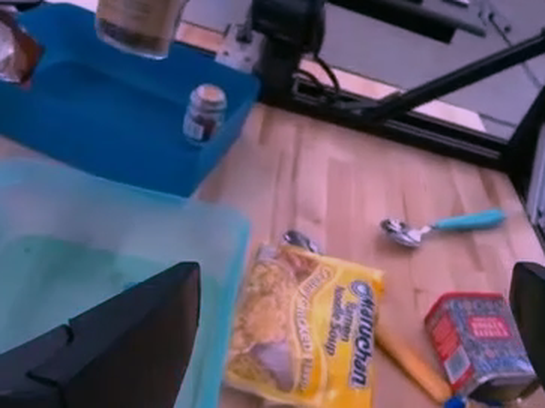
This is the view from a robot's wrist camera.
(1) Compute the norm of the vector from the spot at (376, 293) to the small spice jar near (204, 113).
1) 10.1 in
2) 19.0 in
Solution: 1)
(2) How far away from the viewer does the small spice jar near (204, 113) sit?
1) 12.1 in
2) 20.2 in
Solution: 2)
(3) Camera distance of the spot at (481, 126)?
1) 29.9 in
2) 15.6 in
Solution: 1)
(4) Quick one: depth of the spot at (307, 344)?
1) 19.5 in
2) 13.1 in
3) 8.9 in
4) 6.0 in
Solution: 2)
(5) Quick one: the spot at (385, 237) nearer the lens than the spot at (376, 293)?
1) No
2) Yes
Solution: 1)
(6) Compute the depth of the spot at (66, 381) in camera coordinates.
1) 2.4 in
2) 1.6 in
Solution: 1)
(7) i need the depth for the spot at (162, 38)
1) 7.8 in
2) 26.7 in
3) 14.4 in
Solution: 3)
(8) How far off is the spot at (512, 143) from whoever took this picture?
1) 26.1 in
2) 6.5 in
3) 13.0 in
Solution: 1)
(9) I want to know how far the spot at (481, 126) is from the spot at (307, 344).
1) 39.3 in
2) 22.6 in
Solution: 2)
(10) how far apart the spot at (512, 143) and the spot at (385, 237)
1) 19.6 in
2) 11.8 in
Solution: 2)
